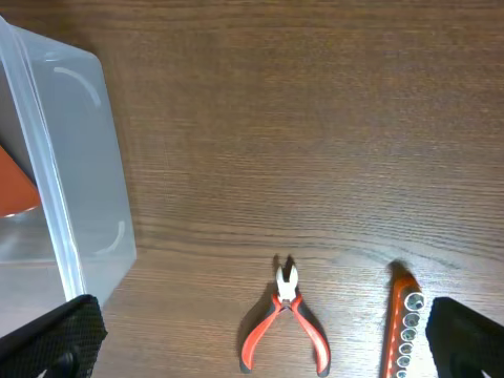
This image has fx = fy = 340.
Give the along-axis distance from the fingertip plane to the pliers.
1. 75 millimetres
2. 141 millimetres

2.

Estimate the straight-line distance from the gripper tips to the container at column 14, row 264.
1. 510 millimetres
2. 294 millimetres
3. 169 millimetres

2.

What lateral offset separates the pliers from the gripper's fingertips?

20 millimetres right

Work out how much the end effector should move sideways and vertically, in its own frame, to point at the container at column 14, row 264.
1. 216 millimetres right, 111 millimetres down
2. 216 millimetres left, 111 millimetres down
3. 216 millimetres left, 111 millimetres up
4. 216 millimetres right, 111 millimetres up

2.

